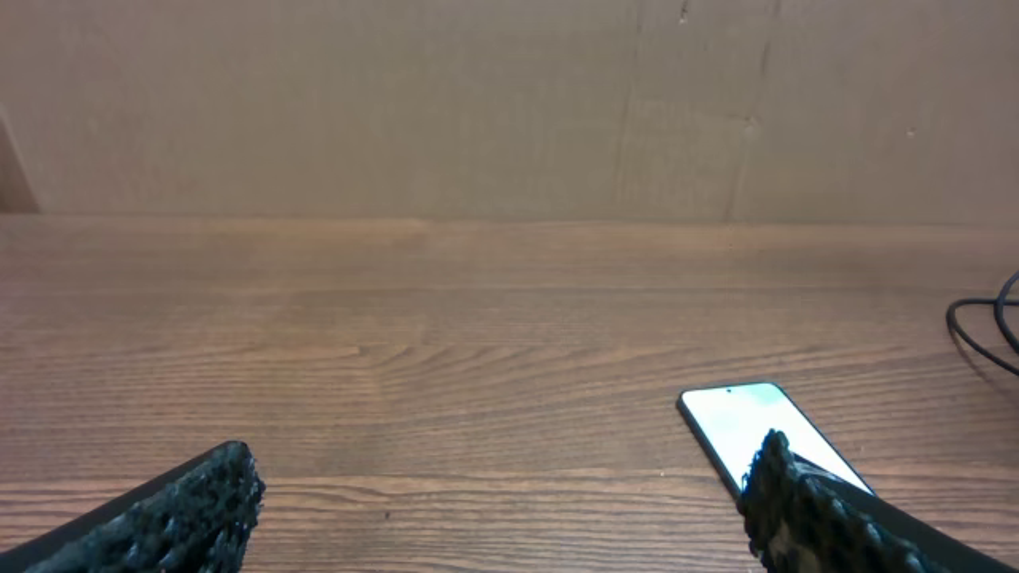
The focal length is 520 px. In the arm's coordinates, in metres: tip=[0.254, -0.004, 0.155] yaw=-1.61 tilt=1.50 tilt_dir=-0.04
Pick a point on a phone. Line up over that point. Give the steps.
Phone: at (730, 413)
Going straight down, the gripper lands: below the picture
Error right in the picture: about 0.153 m
Error up in the picture: about 0.187 m
Picture right, in the arm's axes = (cos(yaw), sin(yaw)) = (cos(-1.61), sin(-1.61)) = (-0.039, -0.999)
Picture up, in the arm's axes = (-sin(yaw), cos(yaw)) = (0.999, -0.039)
Move = error right * picture right + error up * picture up = 0.153 * (-0.039, -0.999) + 0.187 * (0.999, -0.039) = (0.181, -0.160) m
Target = tip + move = (0.254, -0.004) + (0.181, -0.160) = (0.435, -0.164) m
Distance to move = sqrt(0.181^2 + (-0.160)^2) = 0.242 m
Lined up already (within 0.02 m)? 0.242 >= 0.02, so no
